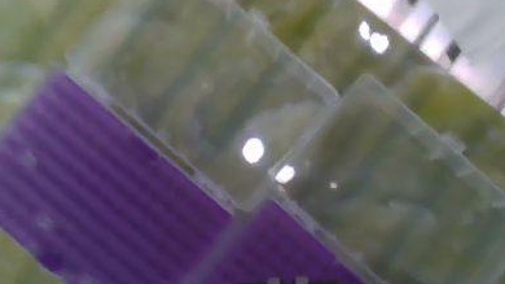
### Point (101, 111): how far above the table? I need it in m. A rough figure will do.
about 0.04 meters

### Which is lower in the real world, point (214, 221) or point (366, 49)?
point (366, 49)

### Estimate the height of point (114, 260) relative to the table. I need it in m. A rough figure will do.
about 0.04 meters

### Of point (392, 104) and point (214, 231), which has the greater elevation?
point (214, 231)

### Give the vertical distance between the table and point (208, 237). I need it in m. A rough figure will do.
about 0.04 meters

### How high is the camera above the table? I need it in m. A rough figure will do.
about 0.34 meters

